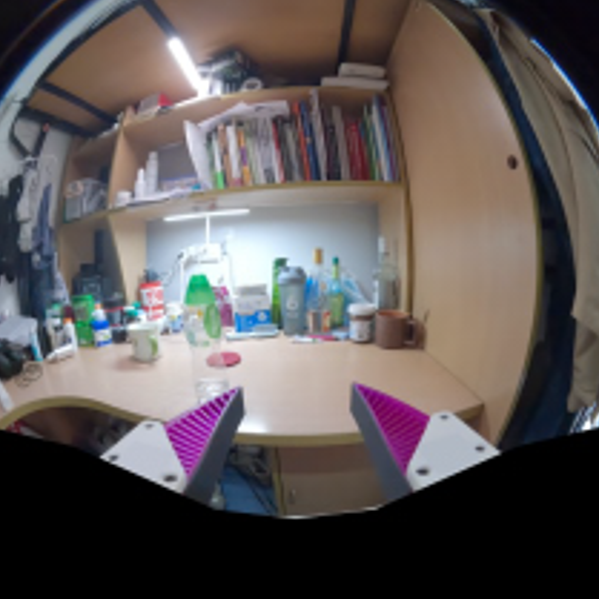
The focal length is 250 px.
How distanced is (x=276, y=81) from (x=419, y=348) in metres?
0.952

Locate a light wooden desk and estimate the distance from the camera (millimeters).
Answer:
(290, 396), 438 millimeters

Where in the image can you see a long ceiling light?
(187, 64)

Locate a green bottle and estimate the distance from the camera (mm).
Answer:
(199, 302), 361 mm

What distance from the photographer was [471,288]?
1.301 feet

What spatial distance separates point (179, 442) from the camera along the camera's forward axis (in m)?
0.085

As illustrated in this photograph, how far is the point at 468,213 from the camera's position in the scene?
376 mm

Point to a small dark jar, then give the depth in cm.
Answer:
(362, 328), 70.3 cm

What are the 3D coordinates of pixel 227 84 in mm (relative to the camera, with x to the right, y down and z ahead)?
(-245, -740, 591)

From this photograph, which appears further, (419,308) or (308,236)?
(308,236)

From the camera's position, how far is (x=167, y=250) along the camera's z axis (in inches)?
38.79

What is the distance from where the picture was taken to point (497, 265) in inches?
12.23

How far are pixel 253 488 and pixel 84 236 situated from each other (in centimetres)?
145.1

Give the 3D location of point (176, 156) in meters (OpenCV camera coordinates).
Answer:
(-0.580, -0.671, 0.932)

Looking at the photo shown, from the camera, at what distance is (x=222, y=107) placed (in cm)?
63.1

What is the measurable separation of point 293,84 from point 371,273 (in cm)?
80.2

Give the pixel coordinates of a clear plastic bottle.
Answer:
(204,356)

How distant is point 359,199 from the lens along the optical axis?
81.6 cm

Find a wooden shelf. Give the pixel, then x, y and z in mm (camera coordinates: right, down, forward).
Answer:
(262, 196), at (-114, -317, 721)

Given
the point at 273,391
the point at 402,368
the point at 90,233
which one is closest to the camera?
the point at 273,391

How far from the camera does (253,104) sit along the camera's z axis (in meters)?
0.577

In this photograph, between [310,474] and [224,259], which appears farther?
[224,259]

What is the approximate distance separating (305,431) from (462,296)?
0.389 meters
